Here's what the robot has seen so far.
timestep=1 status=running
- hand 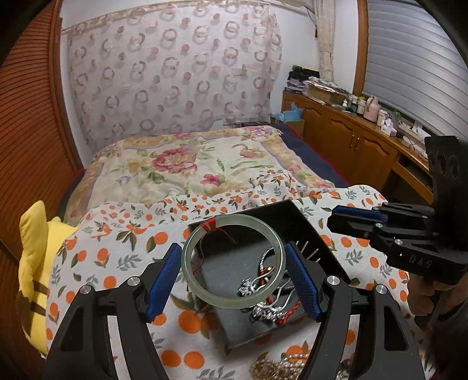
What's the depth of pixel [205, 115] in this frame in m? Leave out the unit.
1.815

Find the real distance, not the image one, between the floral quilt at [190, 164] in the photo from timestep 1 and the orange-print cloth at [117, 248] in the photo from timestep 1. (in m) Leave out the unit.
0.752

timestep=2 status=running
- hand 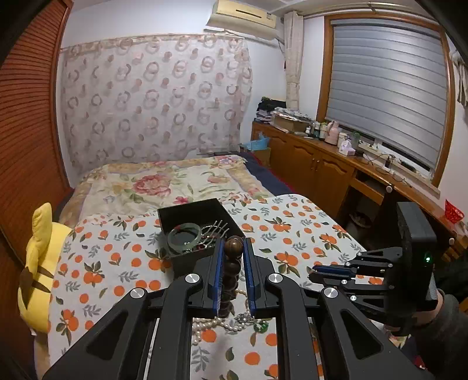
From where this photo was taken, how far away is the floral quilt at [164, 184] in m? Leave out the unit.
1.097

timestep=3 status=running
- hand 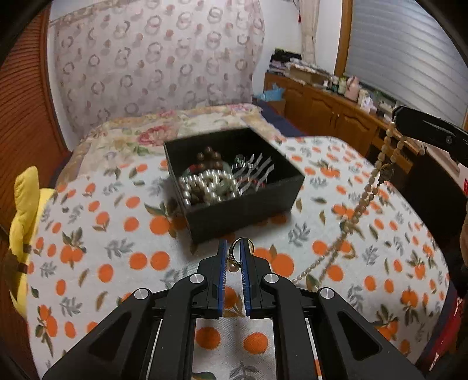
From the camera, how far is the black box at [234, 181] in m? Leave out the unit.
0.210

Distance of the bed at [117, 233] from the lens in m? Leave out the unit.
0.176

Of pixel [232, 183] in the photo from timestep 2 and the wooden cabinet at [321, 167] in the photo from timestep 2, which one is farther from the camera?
wooden cabinet at [321, 167] in the photo from timestep 2

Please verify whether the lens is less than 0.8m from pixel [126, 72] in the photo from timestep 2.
No

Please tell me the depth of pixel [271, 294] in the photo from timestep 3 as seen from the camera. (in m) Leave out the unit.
0.072

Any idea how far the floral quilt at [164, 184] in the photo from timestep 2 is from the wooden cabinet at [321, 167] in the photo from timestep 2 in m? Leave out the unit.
1.297

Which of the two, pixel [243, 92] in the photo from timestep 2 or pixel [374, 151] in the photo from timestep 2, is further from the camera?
pixel [243, 92] in the photo from timestep 2

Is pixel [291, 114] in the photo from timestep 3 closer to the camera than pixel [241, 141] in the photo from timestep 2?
Yes

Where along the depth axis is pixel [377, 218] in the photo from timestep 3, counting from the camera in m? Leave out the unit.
0.222

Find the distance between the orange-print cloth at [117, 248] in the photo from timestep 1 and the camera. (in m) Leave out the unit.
0.213

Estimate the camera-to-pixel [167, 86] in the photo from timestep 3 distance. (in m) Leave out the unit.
1.547

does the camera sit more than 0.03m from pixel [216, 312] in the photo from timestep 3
Yes

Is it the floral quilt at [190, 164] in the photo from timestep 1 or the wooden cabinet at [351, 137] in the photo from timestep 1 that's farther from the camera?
wooden cabinet

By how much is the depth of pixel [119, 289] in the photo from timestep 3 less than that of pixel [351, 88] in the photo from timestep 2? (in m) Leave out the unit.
1.192

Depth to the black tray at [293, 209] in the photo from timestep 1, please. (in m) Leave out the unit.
0.214

